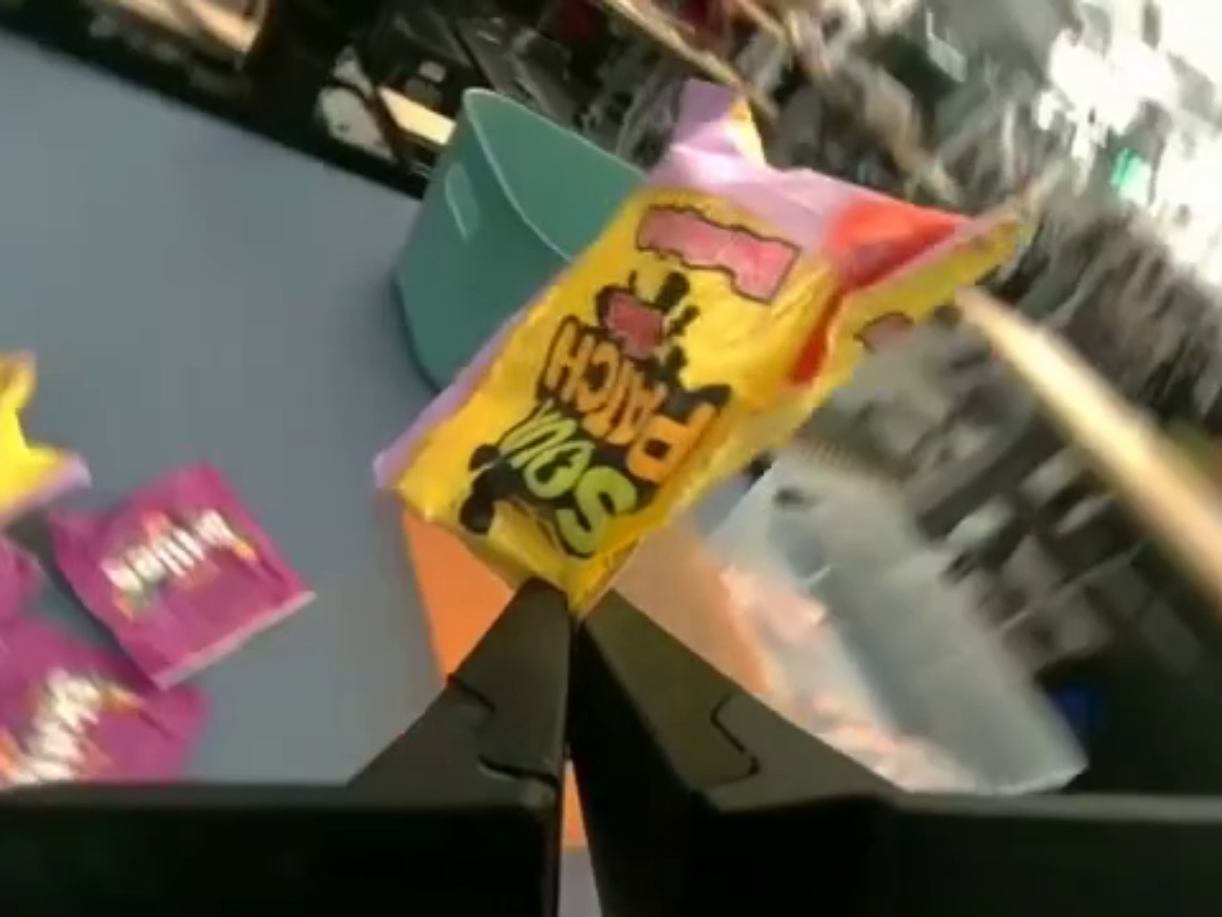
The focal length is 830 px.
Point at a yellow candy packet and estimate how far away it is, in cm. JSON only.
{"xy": [693, 383], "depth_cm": 10.4}
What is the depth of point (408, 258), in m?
0.498
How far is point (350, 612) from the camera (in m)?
0.335
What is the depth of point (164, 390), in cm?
35.6
